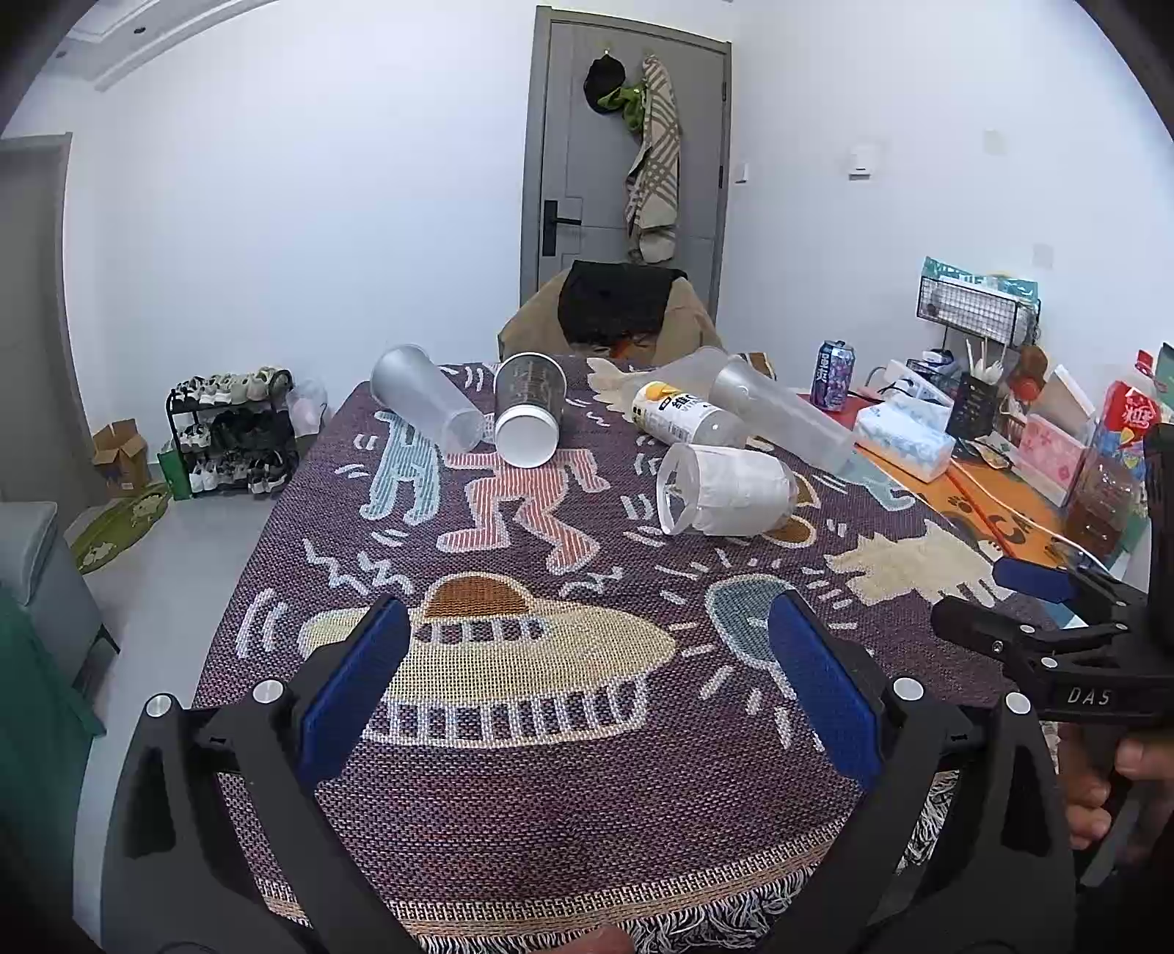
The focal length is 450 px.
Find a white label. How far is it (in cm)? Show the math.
Pixel: (666, 412)
Opposite edges: (659, 439), (682, 392)
Size in the image = √((682 - 659)² + (439 - 392)²) = 52 px
Real size ≈ 5.8 cm
Distance from the camera = focal length × real size / size in the image = 450 × 5.8 / 52 = 50.2 cm
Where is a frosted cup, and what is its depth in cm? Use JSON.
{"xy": [409, 385], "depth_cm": 47.5}
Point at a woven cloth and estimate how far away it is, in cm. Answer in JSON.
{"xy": [588, 740], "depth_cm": 20.2}
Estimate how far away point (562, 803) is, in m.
0.17
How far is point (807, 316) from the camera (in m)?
1.36
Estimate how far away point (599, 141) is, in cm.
148.8
